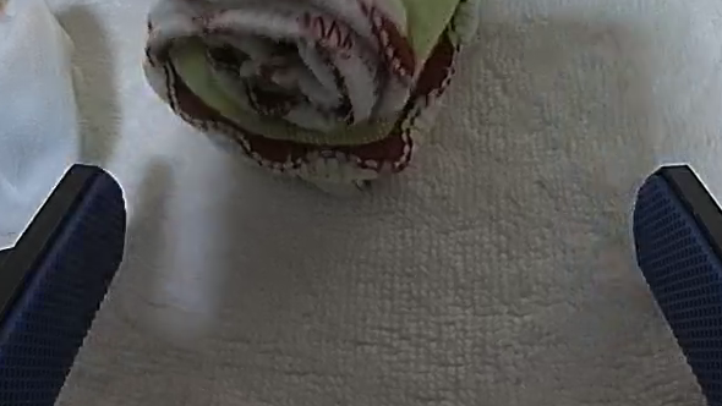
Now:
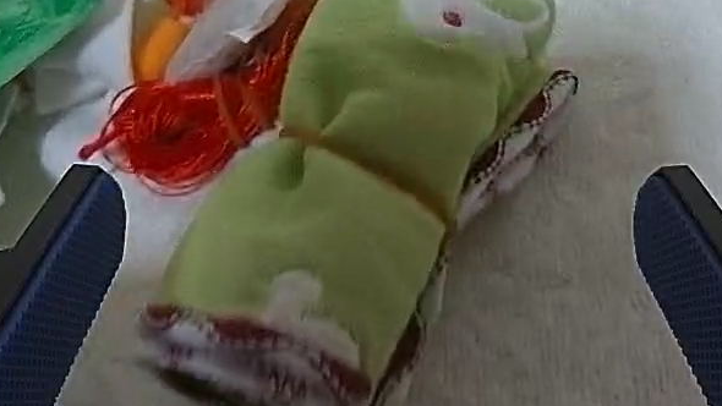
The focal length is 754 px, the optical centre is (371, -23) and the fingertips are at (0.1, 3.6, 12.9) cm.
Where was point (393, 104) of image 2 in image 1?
out of view
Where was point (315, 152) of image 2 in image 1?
out of view
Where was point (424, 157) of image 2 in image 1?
out of view
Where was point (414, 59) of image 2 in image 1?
out of view
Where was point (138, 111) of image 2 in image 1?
out of view
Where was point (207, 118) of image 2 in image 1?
out of view
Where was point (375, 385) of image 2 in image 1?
[412, 82]
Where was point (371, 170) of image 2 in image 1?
out of view
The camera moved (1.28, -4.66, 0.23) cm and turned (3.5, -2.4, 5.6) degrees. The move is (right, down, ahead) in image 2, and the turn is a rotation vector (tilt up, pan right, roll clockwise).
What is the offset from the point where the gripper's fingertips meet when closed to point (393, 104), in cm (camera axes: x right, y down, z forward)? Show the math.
Same point in image 1: out of view, so can't triangulate
Depth ≈ 13.4 cm
Right of the camera = (x - centre x) × depth / focal length = (393 - 371) × 13.4 / 754 = 0.4 cm
Down from the camera = (y - centre y) × depth / focal length = (104 - (-23)) × 13.4 / 754 = 2.3 cm
Offset = (right, down, depth) - fingertips = (0.4, 2.3, 13.4) - (0.1, 3.6, 12.9) = (0.3, -1.3, 0.5) cm
Between the fingers? maybe
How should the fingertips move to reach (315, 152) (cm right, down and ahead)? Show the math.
Same point in image 1: out of view, so can't triangulate
Depth ≈ 13.3 cm
Right of the camera = (x - centre x) × depth / focal length = (315 - 371) × 13.3 / 754 = -1.0 cm
Down from the camera = (y - centre y) × depth / focal length = (152 - (-23)) × 13.3 / 754 = 3.1 cm
Offset = (right, down, depth) - fingertips = (-1.0, 3.1, 13.3) - (0.1, 3.6, 12.9) = (-1.1, -0.5, 0.4) cm
Between the fingers? yes
